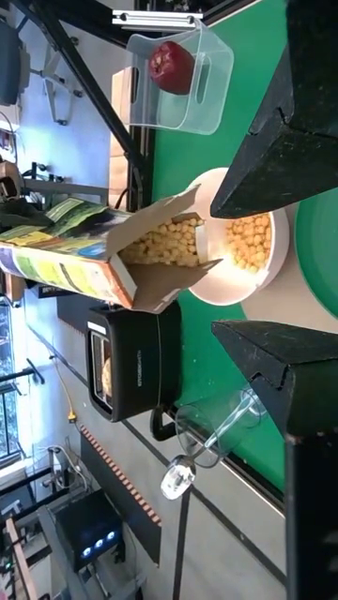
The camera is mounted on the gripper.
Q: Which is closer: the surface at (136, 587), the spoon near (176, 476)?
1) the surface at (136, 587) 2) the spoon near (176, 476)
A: 2) the spoon near (176, 476)
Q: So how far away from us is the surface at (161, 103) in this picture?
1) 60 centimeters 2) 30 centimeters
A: 1) 60 centimeters
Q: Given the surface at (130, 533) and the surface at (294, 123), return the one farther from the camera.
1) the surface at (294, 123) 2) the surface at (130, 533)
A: 2) the surface at (130, 533)
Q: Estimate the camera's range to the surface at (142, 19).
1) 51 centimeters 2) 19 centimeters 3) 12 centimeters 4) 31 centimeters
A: 1) 51 centimeters
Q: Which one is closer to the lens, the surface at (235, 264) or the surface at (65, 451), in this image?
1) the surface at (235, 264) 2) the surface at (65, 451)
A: 1) the surface at (235, 264)
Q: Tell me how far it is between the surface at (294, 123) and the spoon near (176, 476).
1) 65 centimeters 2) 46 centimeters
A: 2) 46 centimeters
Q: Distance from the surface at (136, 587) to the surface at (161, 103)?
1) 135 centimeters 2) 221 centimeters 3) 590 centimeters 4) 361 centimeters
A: 4) 361 centimeters
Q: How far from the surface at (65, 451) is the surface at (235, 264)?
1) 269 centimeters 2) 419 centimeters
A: 2) 419 centimeters
